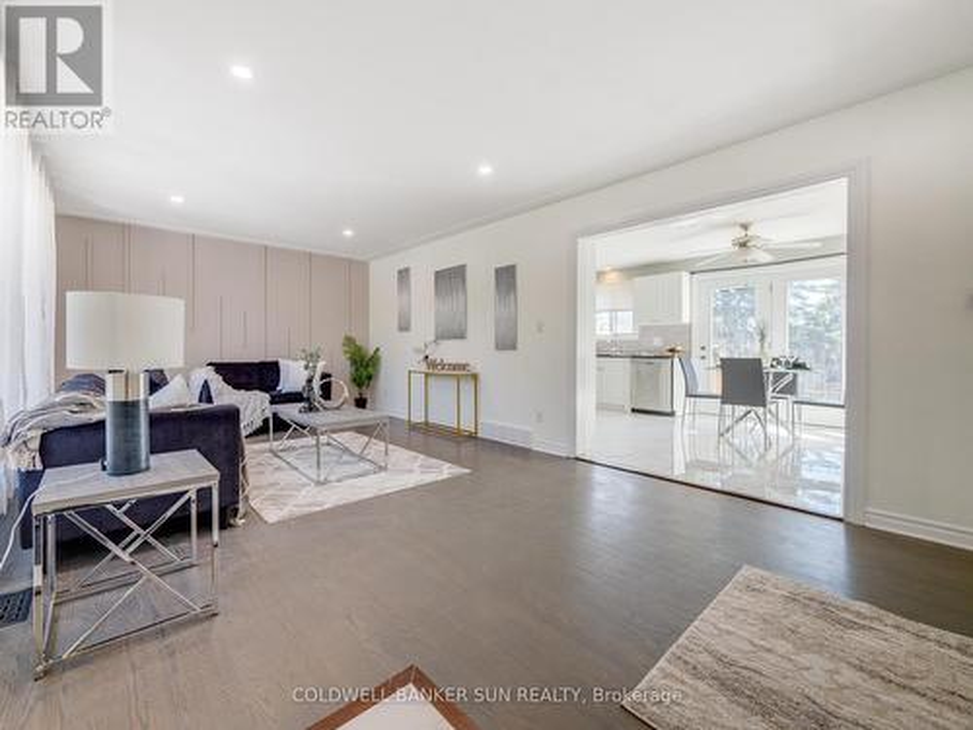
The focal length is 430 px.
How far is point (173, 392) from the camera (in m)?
2.97
